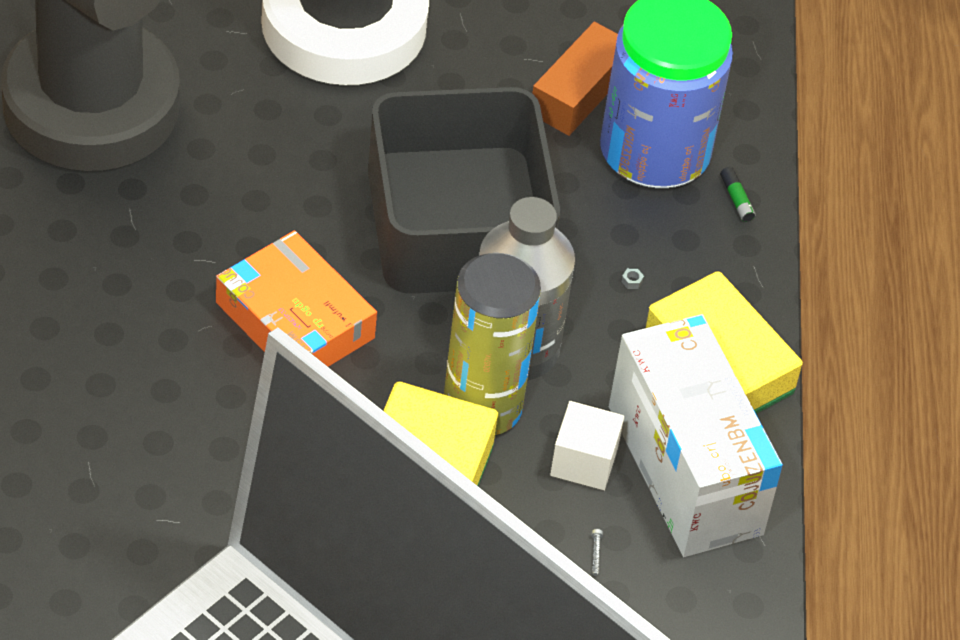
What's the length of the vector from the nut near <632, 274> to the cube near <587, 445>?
0.6 feet
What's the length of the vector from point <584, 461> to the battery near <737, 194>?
0.9 feet
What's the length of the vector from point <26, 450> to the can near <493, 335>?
1.0 feet
